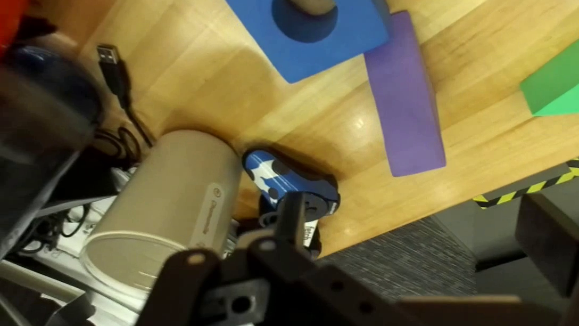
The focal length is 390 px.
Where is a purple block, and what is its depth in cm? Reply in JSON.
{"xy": [396, 69], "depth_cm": 25.4}
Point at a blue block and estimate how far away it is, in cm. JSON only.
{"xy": [308, 42], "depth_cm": 24.0}
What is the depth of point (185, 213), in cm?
28.6
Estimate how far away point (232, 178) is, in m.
0.34
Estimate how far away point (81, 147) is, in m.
0.33
